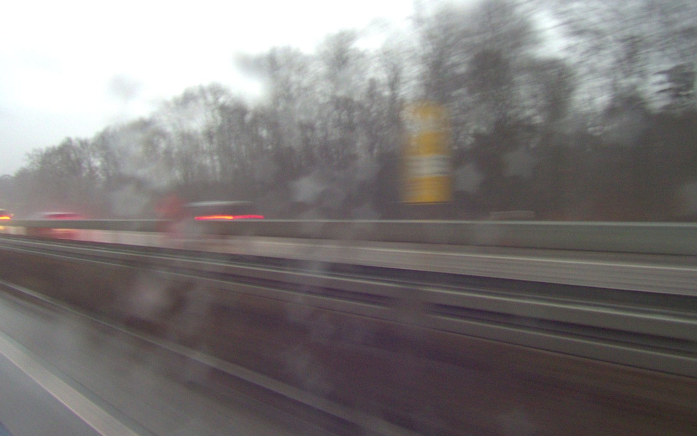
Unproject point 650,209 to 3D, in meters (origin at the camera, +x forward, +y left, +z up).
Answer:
(2.78, -1.87, 0.05)

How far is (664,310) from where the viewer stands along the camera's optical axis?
9.90 ft

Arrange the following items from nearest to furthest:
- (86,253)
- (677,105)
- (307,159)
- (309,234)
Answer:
(309,234), (86,253), (677,105), (307,159)

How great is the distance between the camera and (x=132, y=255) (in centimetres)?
762

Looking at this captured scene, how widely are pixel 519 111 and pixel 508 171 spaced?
19.5ft

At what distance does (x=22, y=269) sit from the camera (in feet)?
34.0

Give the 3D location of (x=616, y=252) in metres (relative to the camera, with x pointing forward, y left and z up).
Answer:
(2.83, -1.69, -0.21)

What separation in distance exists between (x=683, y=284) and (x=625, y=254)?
650 millimetres

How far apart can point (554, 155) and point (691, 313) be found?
56466mm

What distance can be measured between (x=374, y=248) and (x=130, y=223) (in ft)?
16.5

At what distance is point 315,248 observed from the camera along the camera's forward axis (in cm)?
445

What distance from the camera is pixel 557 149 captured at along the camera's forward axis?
53465 millimetres

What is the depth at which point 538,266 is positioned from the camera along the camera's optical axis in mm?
3287

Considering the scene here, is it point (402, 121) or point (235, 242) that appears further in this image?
point (402, 121)

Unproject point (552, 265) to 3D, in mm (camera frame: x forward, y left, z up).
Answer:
(3254, -1484, -332)

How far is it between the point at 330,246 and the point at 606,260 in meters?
2.34

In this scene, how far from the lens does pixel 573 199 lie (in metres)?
2.98

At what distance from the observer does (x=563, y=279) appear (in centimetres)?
341

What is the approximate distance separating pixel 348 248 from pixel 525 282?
5.18 feet

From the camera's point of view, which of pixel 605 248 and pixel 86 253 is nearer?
pixel 605 248

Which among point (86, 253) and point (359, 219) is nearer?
point (359, 219)

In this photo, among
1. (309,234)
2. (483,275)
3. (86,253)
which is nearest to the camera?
(483,275)

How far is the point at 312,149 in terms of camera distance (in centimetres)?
5310
